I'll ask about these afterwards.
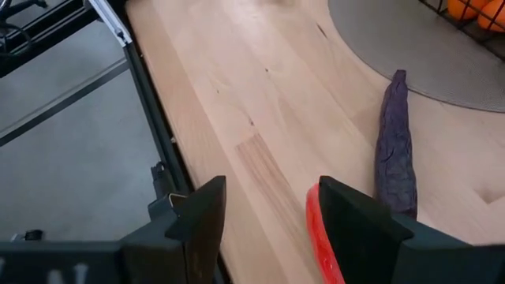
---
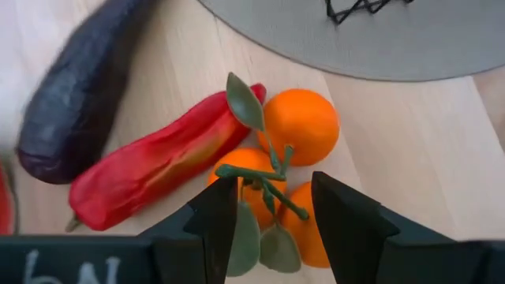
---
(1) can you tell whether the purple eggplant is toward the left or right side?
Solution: left
